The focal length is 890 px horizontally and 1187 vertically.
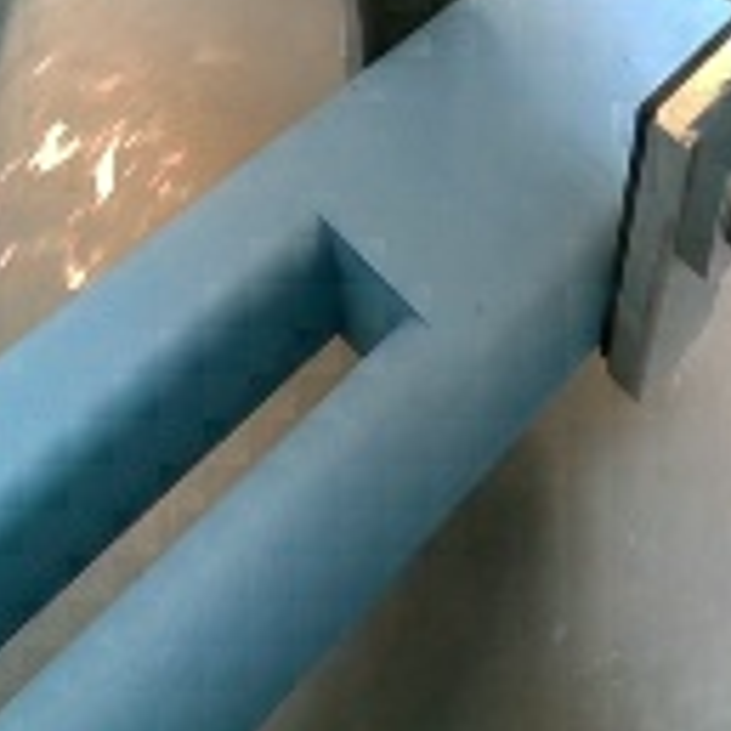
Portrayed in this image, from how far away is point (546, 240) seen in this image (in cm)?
12.3

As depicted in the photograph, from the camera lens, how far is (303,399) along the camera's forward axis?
0.189m

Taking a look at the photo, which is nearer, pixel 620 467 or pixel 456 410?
pixel 456 410

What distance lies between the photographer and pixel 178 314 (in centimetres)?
12.1

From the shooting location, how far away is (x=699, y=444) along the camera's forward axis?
0.181 metres

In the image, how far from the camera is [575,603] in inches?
6.57

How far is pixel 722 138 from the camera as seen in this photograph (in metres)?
0.099

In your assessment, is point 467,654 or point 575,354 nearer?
point 575,354

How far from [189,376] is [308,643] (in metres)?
0.032

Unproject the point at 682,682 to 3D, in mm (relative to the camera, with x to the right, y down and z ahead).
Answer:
(59, 44, 159)

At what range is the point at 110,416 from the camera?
115 millimetres

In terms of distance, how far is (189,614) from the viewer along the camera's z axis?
101 mm

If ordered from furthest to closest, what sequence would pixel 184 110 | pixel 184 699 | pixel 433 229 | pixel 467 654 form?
pixel 184 110, pixel 467 654, pixel 433 229, pixel 184 699

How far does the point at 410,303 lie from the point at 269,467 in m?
0.025

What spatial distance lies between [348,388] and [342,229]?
0.84 inches

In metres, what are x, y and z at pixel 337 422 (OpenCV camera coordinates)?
(-0.003, 0.005, 0.111)

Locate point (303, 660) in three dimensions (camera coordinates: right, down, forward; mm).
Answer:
(-7, 26, 107)

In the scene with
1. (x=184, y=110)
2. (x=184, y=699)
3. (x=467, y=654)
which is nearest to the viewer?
(x=184, y=699)

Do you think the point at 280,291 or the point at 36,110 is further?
the point at 36,110

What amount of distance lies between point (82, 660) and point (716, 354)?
0.473 ft

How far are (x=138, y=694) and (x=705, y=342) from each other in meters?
0.141

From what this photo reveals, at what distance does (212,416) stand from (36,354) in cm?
2.3

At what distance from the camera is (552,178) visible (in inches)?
5.06
